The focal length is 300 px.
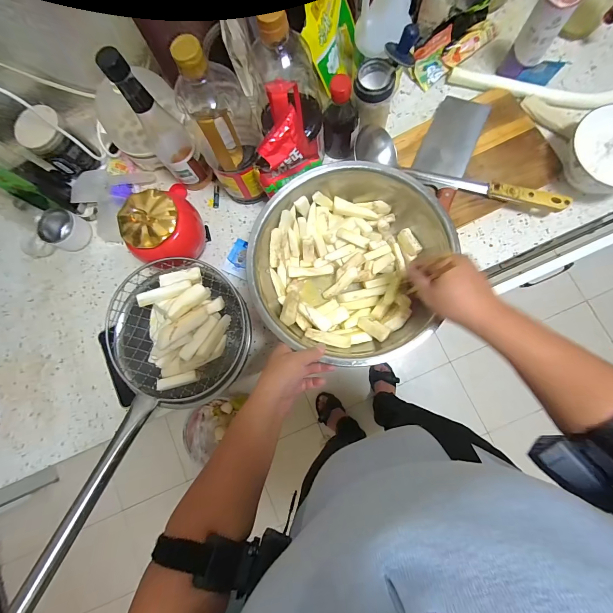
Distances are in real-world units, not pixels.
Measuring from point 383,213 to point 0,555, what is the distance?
2.034 m

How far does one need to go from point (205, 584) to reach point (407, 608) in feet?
0.586

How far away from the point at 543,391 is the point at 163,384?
1.539 ft

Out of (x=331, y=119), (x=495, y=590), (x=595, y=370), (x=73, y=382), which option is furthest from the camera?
(x=73, y=382)

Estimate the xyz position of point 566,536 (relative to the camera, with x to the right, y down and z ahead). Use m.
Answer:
(0.137, 0.121, 0.159)

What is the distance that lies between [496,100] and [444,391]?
1075mm

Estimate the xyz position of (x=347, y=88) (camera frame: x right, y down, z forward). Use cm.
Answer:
(6.1, -32.7, 45.0)

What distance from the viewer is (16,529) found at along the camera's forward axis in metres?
1.328

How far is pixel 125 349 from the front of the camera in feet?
1.543

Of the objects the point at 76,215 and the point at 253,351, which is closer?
the point at 253,351

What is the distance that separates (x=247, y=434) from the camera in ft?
1.054

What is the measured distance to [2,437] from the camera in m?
0.540

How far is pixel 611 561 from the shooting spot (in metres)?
0.144

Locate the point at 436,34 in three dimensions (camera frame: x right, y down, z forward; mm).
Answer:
(244, -511, 567)

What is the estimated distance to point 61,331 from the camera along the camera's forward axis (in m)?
0.571

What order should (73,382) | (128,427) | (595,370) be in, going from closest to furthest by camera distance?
(595,370), (128,427), (73,382)

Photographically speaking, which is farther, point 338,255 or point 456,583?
point 338,255

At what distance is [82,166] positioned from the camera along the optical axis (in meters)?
0.601

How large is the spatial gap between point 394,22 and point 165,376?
2.062 feet

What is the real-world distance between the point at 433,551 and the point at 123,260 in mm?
644

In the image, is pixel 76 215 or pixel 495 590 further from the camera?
pixel 76 215

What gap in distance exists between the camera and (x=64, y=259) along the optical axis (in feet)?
1.970

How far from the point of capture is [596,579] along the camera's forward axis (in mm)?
137
